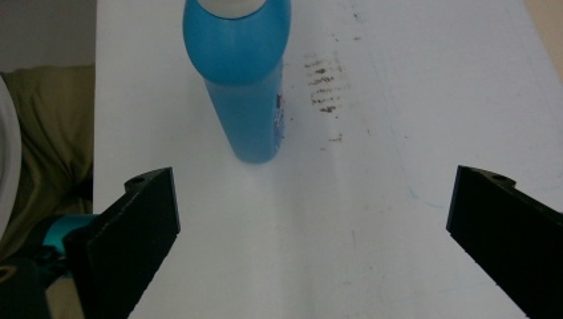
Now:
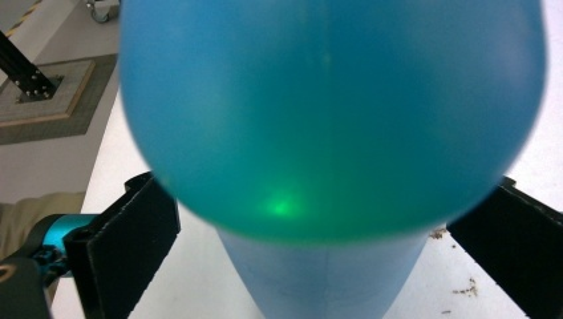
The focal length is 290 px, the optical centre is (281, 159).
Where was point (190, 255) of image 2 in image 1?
[179, 114]
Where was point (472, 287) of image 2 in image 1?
[340, 136]
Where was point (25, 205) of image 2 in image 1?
[24, 74]
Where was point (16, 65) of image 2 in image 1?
out of view
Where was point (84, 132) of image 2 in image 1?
out of view
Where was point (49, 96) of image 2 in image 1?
out of view
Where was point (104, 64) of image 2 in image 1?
out of view
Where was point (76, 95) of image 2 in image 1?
out of view
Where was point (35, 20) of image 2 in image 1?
out of view
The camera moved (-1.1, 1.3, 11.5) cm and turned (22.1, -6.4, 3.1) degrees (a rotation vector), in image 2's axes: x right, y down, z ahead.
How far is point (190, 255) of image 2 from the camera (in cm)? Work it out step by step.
Match in image 1: (179, 114)
Lens distortion: small
Without the rotation = (179, 114) rotated by (-22.1, 6.4, -3.1) degrees = (214, 232)
Shift in x = 214 - 190 = 24 px
Pixels from centre = 214 - 281 = -67 px
Depth = (focal length * move right - pixels from centre * move ahead) / shift = (290 * (-1.1) - (-67) * 11.5) / 24 = (-319 - (-770.5)) / 24 = 451.5 / 24 = 18.8 cm
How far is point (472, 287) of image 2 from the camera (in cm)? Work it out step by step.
Match in image 1: (340, 136)
Lens distortion: small
Without the rotation = (340, 136) rotated by (-22.1, 6.4, -3.1) degrees = (380, 247)
Shift in x = 380 - 472 = -92 px
Pixels from centre = 380 - 281 = 99 px
Depth = (focal length * move right - pixels from centre * move ahead) / shift = (290 * (-1.1) - 99 * 11.5) / (-92) = (-319 - 1138.5) / (-92) = -1457.5 / (-92) = 15.8 cm
